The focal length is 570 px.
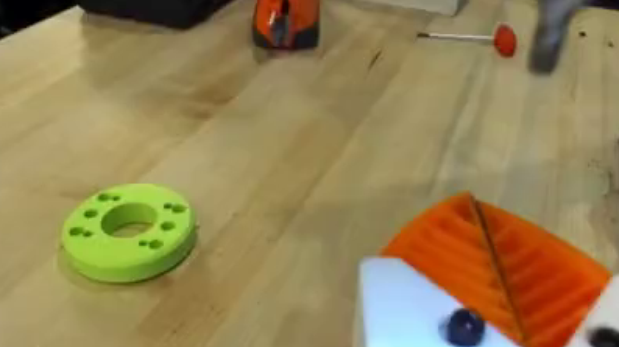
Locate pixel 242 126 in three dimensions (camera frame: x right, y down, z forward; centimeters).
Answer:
(-6.4, -4.5, 55.2)

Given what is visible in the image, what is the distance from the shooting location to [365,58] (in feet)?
2.265

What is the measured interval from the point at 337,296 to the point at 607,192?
26.8 centimetres

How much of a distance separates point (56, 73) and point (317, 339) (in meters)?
0.448

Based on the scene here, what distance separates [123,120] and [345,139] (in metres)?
0.213

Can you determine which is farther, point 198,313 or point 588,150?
point 588,150

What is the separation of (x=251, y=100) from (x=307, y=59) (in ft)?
0.386

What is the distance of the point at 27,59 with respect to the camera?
657 millimetres

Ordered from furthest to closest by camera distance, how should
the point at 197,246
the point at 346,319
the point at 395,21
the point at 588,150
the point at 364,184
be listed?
the point at 395,21, the point at 588,150, the point at 364,184, the point at 197,246, the point at 346,319

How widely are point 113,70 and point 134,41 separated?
80 mm

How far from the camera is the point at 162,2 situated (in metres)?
0.722

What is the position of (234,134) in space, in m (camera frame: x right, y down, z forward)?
(-0.070, -0.036, 0.539)

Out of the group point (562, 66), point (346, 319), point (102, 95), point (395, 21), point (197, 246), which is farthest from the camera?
point (395, 21)

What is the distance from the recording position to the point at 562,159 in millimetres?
519

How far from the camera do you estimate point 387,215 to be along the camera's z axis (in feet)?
1.466

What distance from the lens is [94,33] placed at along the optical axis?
2.374ft

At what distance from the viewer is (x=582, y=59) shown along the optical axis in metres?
0.709

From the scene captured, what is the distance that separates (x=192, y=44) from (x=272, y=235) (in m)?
0.367

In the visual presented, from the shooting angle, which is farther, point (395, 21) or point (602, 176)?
point (395, 21)

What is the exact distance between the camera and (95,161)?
1.637 ft

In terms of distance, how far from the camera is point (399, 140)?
0.539m

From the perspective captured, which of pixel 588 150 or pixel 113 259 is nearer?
pixel 113 259

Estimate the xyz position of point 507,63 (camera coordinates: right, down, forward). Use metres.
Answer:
(0.243, -0.136, 0.692)
